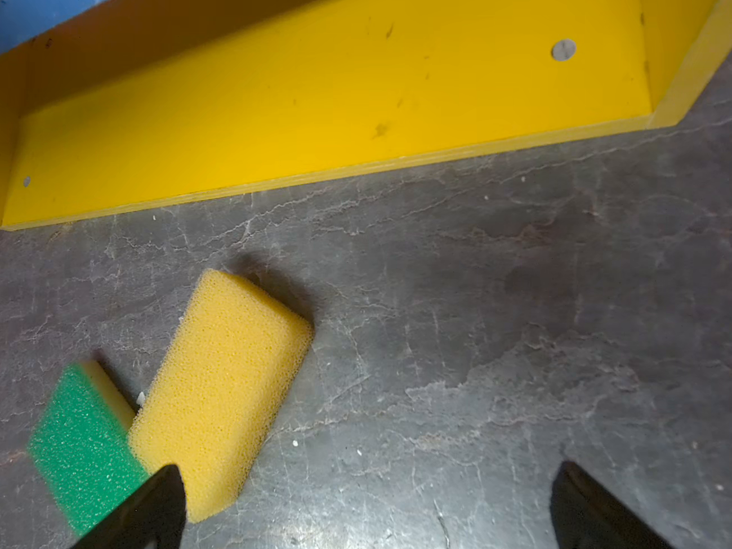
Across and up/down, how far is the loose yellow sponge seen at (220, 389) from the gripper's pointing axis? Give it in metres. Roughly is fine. 0.08m to the left, 0.05m down
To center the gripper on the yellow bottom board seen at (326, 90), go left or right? left
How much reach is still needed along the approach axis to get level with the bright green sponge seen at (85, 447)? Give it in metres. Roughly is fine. 0.11m
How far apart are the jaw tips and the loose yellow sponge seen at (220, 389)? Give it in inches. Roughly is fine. 5in
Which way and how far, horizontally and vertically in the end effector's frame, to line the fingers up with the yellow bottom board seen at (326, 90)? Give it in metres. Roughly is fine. 0.02m to the left, 0.08m up
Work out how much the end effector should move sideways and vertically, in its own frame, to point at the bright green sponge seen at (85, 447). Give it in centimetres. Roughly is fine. 18cm to the left, 12cm down
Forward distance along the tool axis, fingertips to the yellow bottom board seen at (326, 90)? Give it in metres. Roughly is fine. 0.18m
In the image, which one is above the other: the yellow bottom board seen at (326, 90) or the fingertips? the yellow bottom board seen at (326, 90)
